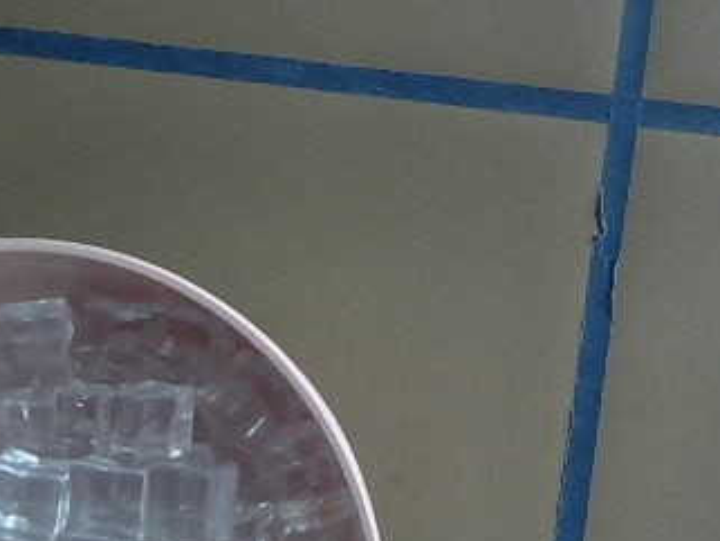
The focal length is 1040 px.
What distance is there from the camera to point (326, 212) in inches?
14.84

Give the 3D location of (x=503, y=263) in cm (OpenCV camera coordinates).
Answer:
(5.1, -0.2, 36.6)

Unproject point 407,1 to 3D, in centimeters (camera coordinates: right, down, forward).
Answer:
(1.7, -9.7, 37.3)

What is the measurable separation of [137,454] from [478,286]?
5.01 inches

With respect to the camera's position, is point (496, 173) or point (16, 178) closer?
point (496, 173)

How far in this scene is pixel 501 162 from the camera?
0.367 m

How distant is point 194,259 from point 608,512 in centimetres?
17.4

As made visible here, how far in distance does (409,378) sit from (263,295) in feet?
0.199

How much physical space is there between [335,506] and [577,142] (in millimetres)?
151

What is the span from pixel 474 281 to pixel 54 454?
0.149 metres

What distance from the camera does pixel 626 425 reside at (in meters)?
0.358

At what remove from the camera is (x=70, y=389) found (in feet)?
1.111

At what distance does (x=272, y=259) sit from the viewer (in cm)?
38.0

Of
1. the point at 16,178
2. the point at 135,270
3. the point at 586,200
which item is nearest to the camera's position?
the point at 135,270

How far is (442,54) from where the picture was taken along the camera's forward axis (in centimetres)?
37.1

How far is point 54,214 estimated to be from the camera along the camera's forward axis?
1.295 ft

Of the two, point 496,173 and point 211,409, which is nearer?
point 211,409

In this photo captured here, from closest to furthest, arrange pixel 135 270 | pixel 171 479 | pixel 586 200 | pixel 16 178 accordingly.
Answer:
1. pixel 135 270
2. pixel 171 479
3. pixel 586 200
4. pixel 16 178

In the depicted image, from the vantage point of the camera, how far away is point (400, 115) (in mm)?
373

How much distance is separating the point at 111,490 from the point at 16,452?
35 millimetres

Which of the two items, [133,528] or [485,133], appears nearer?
[133,528]

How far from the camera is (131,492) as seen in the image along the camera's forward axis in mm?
327

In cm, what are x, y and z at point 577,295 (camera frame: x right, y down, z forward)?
(7.7, 0.9, 36.1)
